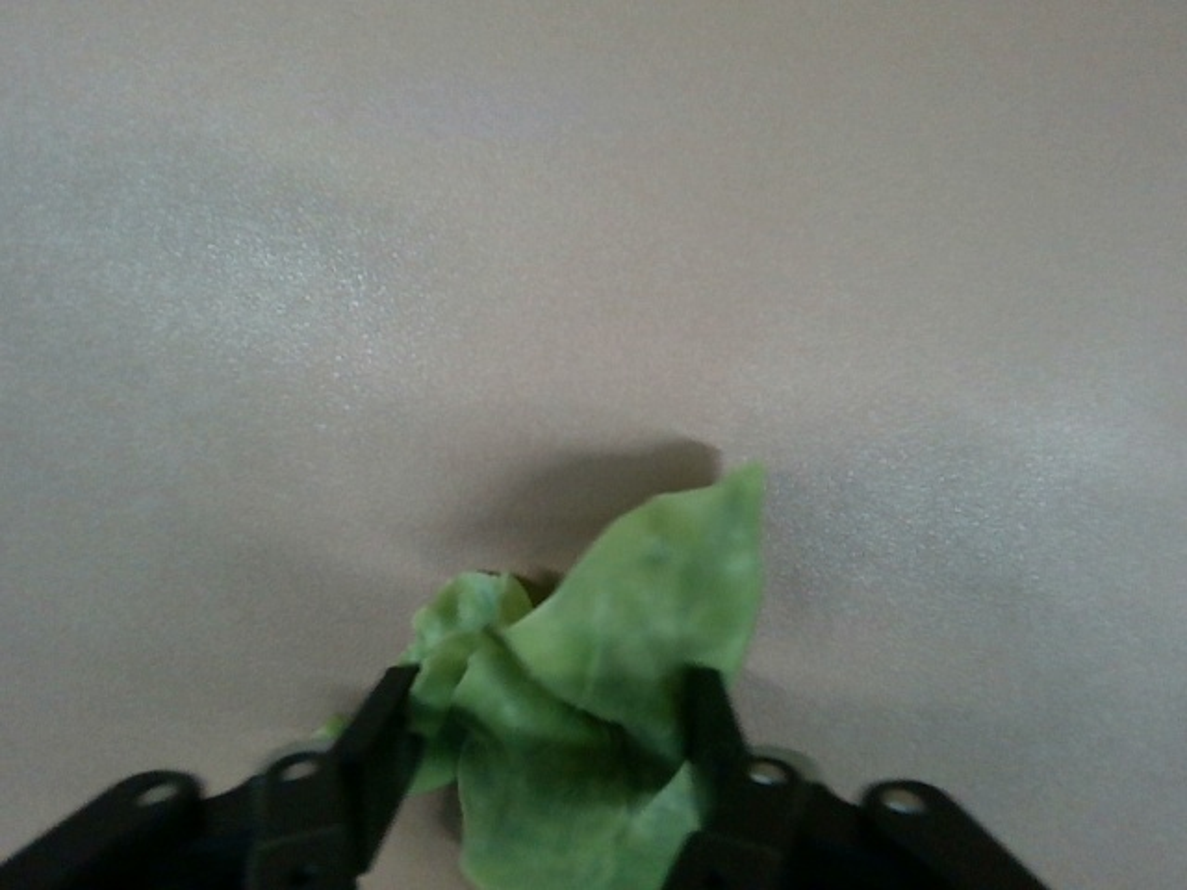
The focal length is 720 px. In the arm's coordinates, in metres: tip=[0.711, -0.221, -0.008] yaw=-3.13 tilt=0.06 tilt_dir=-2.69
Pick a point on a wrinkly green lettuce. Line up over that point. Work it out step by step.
Wrinkly green lettuce: at (546, 705)
Going straight down, the gripper lands at: (554, 724)
Gap right in the image ≈ -0.001 m
Gap up in the image ≈ 0.016 m
Image right, in the arm's axes = (cos(yaw), sin(yaw)) = (cos(-3.13), sin(-3.13)) = (-1.000, -0.012)
Image up, in the arm's axes = (-sin(yaw), cos(yaw)) = (0.012, -1.000)
Move = gap right * image right + gap up * image up = -0.001 * (-1.000, -0.012) + 0.016 * (0.012, -1.000) = (0.001, -0.016) m
Goal = tip + move = (0.711, -0.221) + (0.001, -0.016) = (0.712, -0.237) m
Distance to move = sqrt(0.001^2 + (-0.016)^2) = 0.016 m
Lined up before the move (within 0.02 m)? 0.016 < 0.02, so yes
